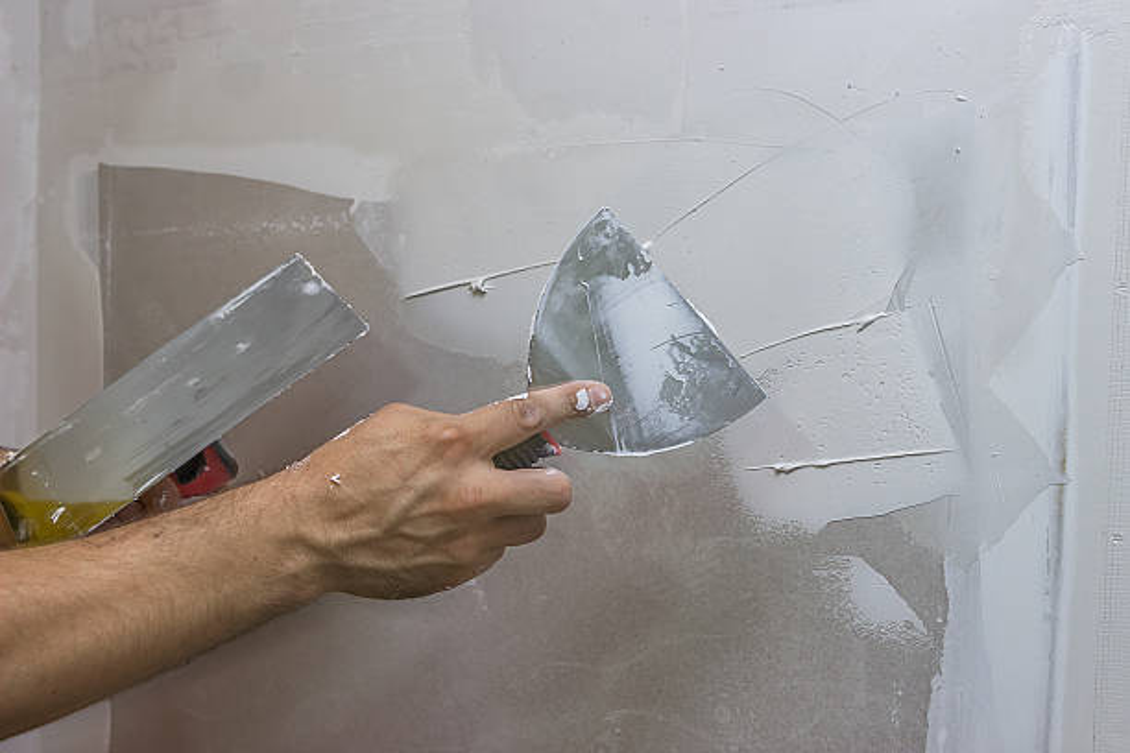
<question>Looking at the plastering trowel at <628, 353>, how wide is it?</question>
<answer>13.7 cm</answer>
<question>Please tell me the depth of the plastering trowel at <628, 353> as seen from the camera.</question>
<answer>71.5 cm</answer>
